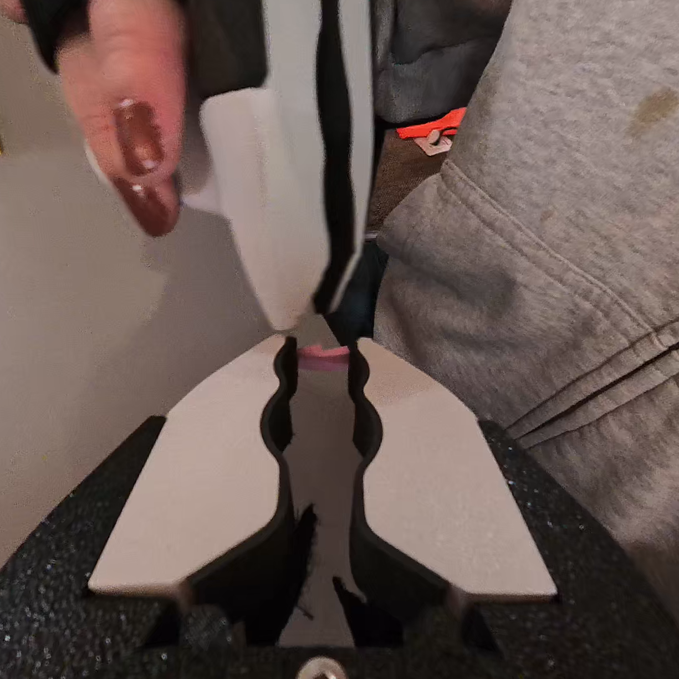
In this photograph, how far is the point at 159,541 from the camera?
0.065 meters

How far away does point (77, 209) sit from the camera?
0.820 feet

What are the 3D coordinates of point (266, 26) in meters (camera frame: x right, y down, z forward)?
(-0.014, -0.055, 0.084)

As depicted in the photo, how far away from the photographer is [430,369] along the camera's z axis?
268mm

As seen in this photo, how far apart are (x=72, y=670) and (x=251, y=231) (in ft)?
0.270

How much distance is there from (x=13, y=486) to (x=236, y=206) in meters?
0.157

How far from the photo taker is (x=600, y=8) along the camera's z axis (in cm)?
17.9

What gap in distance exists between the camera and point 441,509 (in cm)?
7.4

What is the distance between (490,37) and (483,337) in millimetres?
185

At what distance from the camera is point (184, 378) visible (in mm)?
208

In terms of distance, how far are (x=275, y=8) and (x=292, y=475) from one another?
6.37 inches

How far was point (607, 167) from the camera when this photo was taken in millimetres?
174

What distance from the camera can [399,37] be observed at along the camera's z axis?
0.948 ft

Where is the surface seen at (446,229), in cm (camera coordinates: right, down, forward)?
(5.2, -5.2, 23.0)

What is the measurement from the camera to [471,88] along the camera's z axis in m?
0.317

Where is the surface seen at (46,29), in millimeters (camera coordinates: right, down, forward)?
(-56, -58, 88)

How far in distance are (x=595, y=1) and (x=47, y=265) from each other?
263 mm
